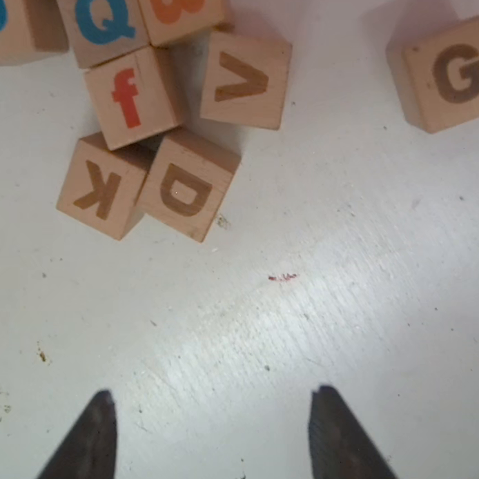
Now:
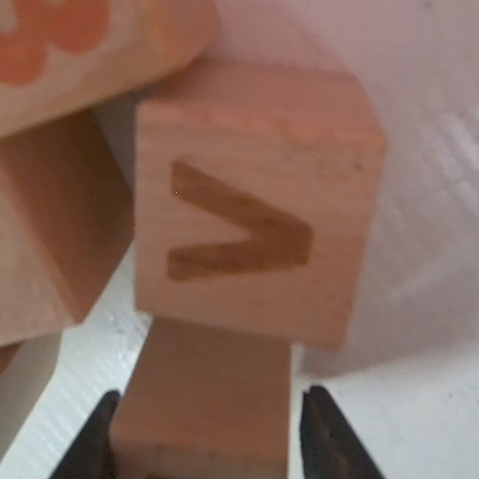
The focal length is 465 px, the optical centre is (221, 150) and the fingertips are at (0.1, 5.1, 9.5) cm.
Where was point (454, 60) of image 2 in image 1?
[329, 39]
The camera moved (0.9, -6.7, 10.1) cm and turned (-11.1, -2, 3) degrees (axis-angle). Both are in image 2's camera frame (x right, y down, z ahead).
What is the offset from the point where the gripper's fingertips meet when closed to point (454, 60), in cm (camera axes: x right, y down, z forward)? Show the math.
In image 1: (329, 39)
Lens distortion: small, but non-square pixels can throw off triangulation
Depth: about 7.6 cm
Right of the camera = (x - centre x) * depth / focal length = (454 - 221) * 7.6 / 465 = 3.8 cm
Down from the camera = (y - centre y) * depth / focal length = (60 - 150) * 7.6 / 465 = -1.5 cm
From the fingertips = (right, down, depth) - fingertips = (3.8, -1.5, 7.6) - (0.1, 5.1, 9.5) = (3.7, -6.6, -1.9) cm
Is that point where the fingertips would close? no
